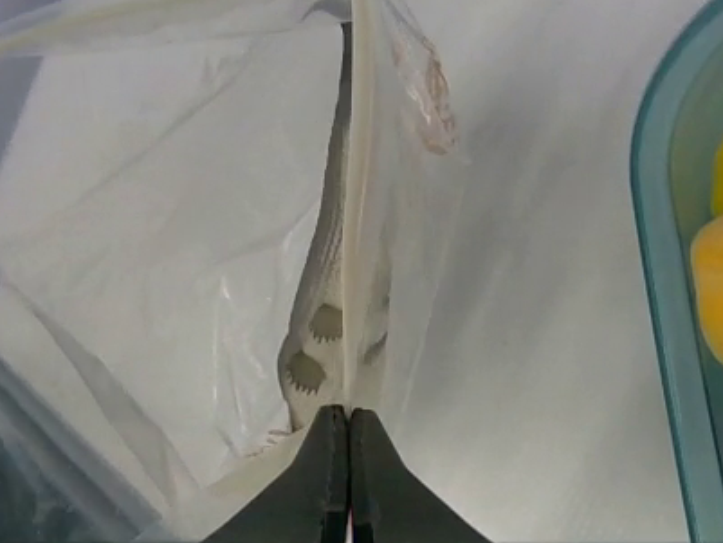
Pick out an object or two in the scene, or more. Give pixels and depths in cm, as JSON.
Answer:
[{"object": "teal oval tray", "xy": [666, 307], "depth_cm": 24.9}]

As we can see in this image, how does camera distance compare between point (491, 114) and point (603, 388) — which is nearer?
point (603, 388)

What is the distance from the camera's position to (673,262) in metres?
0.25

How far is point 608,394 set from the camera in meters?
0.33

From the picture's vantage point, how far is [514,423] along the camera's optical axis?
351 millimetres

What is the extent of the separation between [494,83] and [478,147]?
1.42 inches

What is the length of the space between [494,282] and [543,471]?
0.10 metres

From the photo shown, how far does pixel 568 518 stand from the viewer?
1.074ft

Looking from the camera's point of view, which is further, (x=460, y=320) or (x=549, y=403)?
(x=460, y=320)

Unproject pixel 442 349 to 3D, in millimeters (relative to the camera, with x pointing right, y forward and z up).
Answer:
(44, 381, -42)

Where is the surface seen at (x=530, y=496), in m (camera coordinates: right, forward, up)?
(0.083, 0.339, -0.111)

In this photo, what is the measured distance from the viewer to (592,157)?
36.0cm

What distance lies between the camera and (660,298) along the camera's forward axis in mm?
251

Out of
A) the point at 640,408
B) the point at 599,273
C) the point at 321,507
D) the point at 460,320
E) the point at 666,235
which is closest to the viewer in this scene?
the point at 321,507

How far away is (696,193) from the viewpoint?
268 mm

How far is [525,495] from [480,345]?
3.12 inches

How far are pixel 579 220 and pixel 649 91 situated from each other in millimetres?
96

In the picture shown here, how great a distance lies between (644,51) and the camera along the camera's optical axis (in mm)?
357
